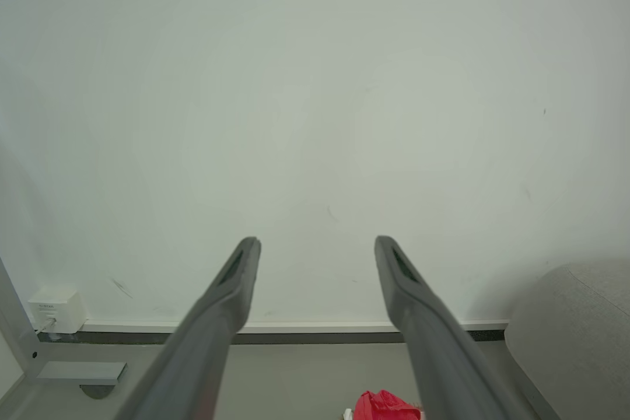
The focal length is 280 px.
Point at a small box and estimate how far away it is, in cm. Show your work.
Location: (56, 304)
Edge pixels: (50, 286), (65, 333)
Span in pixels = √((65 - 50)² + (333 - 286)²) = 49 px
Actual span ≈ 11.5 cm
Distance from the camera = focal length × actual span / span in pixels = 280 × 11.5 / 49 = 65.7 cm
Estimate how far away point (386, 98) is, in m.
0.517
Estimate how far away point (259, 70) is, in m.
0.486
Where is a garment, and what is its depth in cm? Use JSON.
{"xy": [381, 406], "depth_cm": 43.8}
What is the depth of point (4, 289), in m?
0.472
